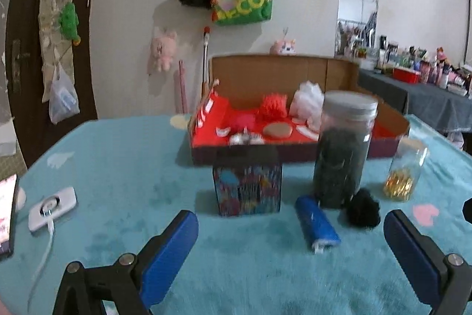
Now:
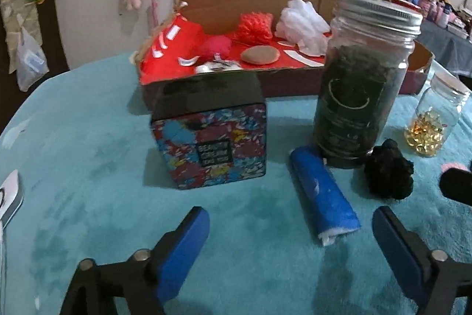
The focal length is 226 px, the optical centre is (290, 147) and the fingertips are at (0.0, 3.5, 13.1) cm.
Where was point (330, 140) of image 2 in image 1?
[322, 189]
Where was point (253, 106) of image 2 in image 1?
[274, 166]
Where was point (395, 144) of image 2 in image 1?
[367, 191]
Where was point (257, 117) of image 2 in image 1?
[276, 173]
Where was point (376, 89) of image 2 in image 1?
[348, 155]
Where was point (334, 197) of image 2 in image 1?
[324, 224]
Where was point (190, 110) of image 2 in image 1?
[238, 166]
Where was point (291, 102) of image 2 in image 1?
[298, 166]
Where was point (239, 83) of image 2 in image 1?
[265, 152]
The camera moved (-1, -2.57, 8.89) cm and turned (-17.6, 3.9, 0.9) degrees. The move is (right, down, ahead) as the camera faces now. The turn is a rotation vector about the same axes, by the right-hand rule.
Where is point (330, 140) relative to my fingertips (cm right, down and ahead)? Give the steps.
In image 1: (322, 189)
Lens distortion: too large to triangulate
Depth ~ 16.8 cm
Right of the camera = (x - centre x) * depth / focal length = (330 - 290) * 16.8 / 226 = 3.0 cm
Down from the camera = (y - centre y) * depth / focal length = (140 - 147) * 16.8 / 226 = -0.5 cm
From the fingertips = (right, down, depth) - fingertips = (3.0, -0.5, 16.8) - (0.0, 3.5, 13.1) = (3.0, -4.0, 3.7) cm
Would the fingertips close on that exact spot? no
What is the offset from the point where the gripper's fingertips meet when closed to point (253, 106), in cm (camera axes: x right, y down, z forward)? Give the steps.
In image 1: (274, 166)
Lens distortion: too large to triangulate
Depth ~ 12.0 cm
Right of the camera = (x - centre x) * depth / focal length = (253 - 290) * 12.0 / 226 = -2.0 cm
Down from the camera = (y - centre y) * depth / focal length = (106 - 147) * 12.0 / 226 = -2.2 cm
From the fingertips = (right, down, depth) - fingertips = (-2.0, -2.2, 12.0) - (0.0, 3.5, 13.1) = (-2.0, -5.7, -1.1) cm
Would the fingertips close on that exact spot? no
